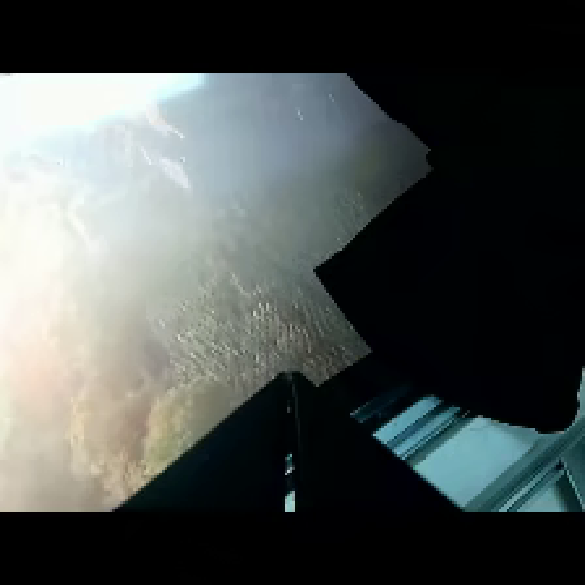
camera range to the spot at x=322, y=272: 518 mm
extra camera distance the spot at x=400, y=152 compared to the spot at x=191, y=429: 107 mm
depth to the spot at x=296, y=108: 534 mm
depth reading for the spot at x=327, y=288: 521 mm
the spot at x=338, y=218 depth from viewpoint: 527 mm
